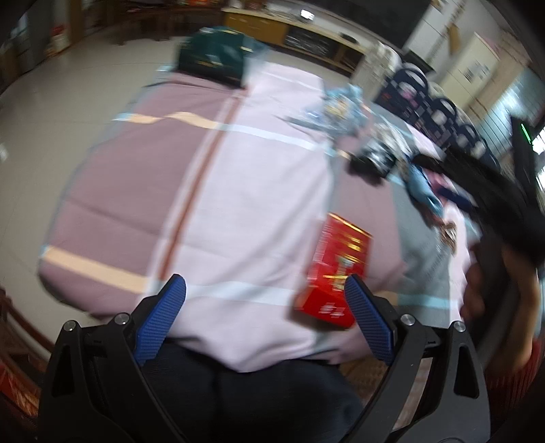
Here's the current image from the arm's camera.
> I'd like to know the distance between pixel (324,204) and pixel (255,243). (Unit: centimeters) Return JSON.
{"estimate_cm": 9.4}
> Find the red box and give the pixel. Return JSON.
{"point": [335, 270]}
